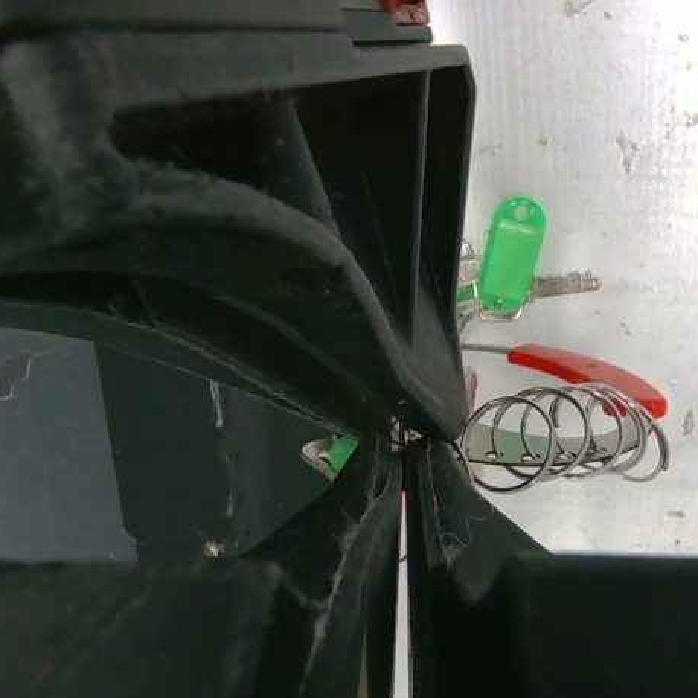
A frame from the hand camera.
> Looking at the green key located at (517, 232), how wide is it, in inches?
I'd estimate 0.9 inches.
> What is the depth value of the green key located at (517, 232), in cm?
Depth: 26.7 centimetres.
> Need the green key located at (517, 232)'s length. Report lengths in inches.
1.9 inches or so.
